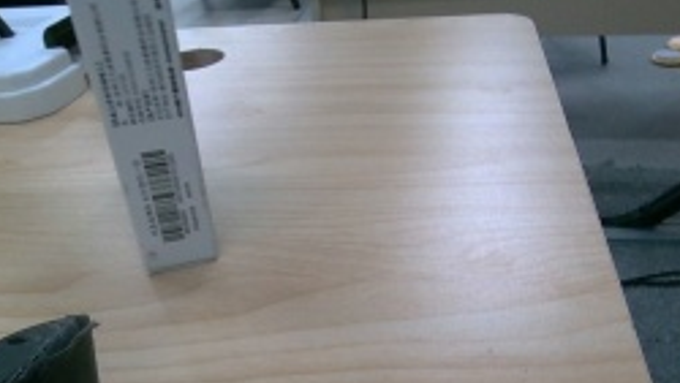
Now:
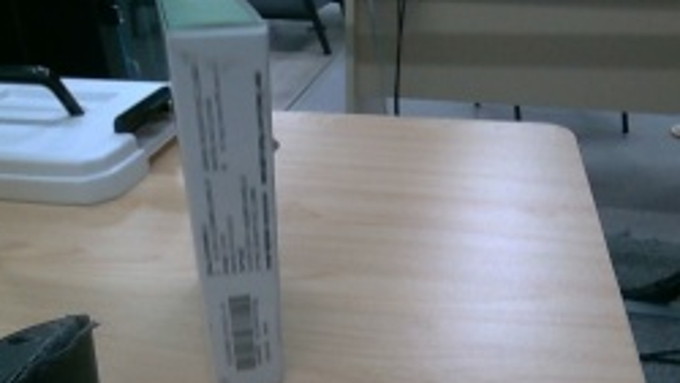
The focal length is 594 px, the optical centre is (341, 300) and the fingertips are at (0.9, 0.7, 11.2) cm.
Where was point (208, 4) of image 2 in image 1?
out of view
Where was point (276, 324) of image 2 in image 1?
[199, 186]
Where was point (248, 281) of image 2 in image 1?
[160, 132]
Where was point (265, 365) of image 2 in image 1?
[194, 235]
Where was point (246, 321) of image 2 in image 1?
[165, 182]
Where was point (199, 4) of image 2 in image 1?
out of view
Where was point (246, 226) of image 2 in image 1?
[147, 64]
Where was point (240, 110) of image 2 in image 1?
out of view
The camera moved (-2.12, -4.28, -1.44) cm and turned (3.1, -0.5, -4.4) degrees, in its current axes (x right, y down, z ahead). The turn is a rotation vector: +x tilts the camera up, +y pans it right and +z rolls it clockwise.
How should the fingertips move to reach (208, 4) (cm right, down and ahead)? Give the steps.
In image 1: out of view, so can't triangulate
Estimated depth ≈ 18.0 cm
Right of the camera = (x - centre x) · depth / focal length = (208 - 341) · 18.0 / 594 = -4.0 cm
Down from the camera = (y - centre y) · depth / focal length = (4 - 300) · 18.0 / 594 = -9.0 cm
Offset = (right, down, depth) - fingertips = (-4.0, -9.0, 18.0) - (0.9, 0.7, 11.2) = (-4.9, -9.7, 6.8) cm
Would the fingertips close on that exact spot? no
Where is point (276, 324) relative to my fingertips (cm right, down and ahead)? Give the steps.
In image 1: (199, 186)
Lens distortion: small
Without the rotation = (199, 186) rotated by (-3.1, 0.5, 4.4) degrees = (214, 209)
Disparity in y = 209 - 324 = -115 px
Pixels from centre = 209 - 300 = -91 px
Depth = (focal length · move down - pixels from centre · move ahead) / disparity = (594 · (-4.28) - (-91) · (-1.44)) / (-115) = (-2542.32 - 131.04) / (-115) = -2673.36 / (-115) = 23.2 cm
Right of the camera = (x - centre x) · depth / focal length = (276 - 341) · 23.2 / 594 = -2.5 cm
Down from the camera = (y - centre y) · depth / focal length = (324 - 300) · 23.2 / 594 = 0.9 cm
Offset = (right, down, depth) - fingertips = (-2.5, 0.9, 23.2) - (0.9, 0.7, 11.2) = (-3.4, 0.2, 12.0) cm
Would the fingertips close on that exact spot? no
